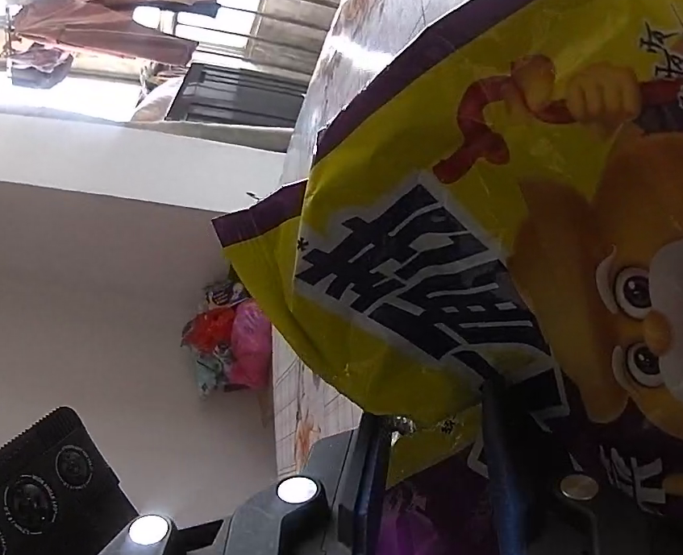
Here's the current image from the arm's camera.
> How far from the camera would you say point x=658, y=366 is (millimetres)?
The depth is 70 millimetres.
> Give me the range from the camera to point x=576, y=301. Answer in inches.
Its depth is about 3.1 inches.
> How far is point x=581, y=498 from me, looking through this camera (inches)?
Close to 2.7 inches.
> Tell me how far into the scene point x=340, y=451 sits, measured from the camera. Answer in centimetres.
The depth is 10.2 centimetres.
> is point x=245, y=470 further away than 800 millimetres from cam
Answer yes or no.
yes
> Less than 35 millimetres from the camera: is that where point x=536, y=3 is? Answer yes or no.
no
